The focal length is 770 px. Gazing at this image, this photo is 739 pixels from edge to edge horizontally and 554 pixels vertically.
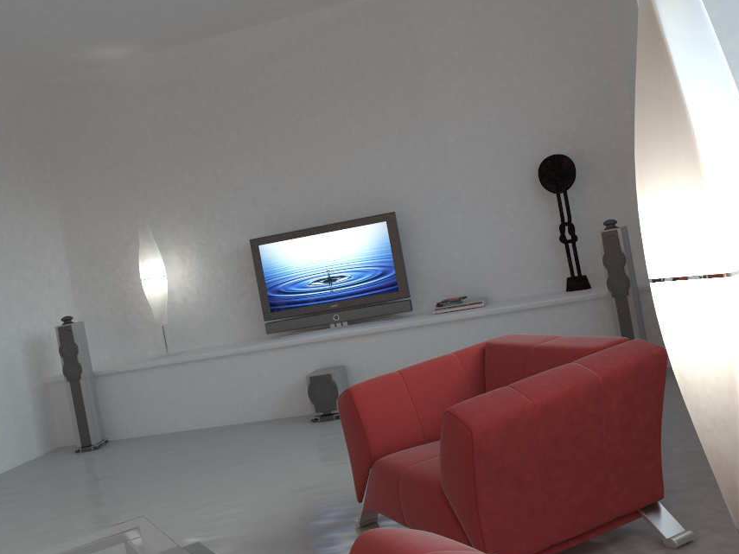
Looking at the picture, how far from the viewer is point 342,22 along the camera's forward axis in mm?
6819

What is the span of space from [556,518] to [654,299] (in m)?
1.09

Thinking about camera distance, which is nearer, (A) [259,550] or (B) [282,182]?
(A) [259,550]

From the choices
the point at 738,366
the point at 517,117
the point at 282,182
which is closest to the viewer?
the point at 738,366

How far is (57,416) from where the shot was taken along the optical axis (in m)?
7.15

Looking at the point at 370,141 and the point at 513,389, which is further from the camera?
the point at 370,141

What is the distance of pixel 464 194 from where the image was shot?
21.9 feet

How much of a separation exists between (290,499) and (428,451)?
4.36ft

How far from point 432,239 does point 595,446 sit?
4118 mm

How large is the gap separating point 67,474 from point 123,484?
91 cm

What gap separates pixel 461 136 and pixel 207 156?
7.90 feet

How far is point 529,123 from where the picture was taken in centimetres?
648

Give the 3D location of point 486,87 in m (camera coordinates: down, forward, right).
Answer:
(-1.63, 6.55, 1.01)

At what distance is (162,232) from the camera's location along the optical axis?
741cm

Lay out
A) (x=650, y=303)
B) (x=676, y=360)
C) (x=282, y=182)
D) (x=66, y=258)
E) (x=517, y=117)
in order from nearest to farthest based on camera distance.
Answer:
(x=676, y=360), (x=650, y=303), (x=517, y=117), (x=282, y=182), (x=66, y=258)

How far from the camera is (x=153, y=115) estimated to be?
7347mm

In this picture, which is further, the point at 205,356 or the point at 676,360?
the point at 205,356

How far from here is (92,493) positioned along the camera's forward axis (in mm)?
5201

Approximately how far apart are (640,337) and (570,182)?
1.41 metres

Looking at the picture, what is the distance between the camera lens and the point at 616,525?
2.82 m

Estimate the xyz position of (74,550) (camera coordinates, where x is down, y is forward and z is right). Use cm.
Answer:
(109, 310, -117)

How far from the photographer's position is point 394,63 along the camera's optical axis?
6729 mm

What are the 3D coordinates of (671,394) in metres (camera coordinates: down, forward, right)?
(0.76, 4.96, 1.96)
